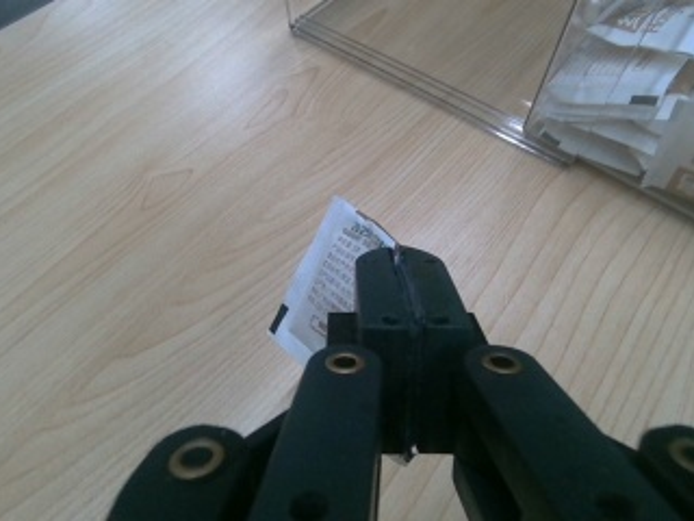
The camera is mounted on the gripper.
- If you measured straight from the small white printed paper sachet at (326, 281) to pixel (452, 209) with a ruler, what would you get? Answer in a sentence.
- Taking depth into account, the small white printed paper sachet at (326, 281) and pixel (452, 209) are 10.7 centimetres apart.
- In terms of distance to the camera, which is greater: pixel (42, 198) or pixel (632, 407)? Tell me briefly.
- For pixel (42, 198) versus pixel (632, 407), the deeper object is pixel (42, 198).
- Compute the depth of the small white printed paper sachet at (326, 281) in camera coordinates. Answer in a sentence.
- Measured from the camera, the small white printed paper sachet at (326, 281) is 13.7 centimetres away.
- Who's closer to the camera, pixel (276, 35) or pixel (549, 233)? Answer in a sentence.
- In this photo, of pixel (276, 35) and pixel (549, 233), the one closer to the camera is pixel (549, 233).
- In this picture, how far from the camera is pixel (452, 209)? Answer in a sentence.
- From the viewpoint of this photo, pixel (452, 209) is 22.3 centimetres away.
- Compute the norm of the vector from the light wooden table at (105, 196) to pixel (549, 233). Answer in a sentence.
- Going straight from the light wooden table at (105, 196) to pixel (549, 233) covers 21.2 centimetres.
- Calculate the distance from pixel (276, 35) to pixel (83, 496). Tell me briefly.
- From pixel (276, 35) to pixel (83, 496) it is 26.1 centimetres.
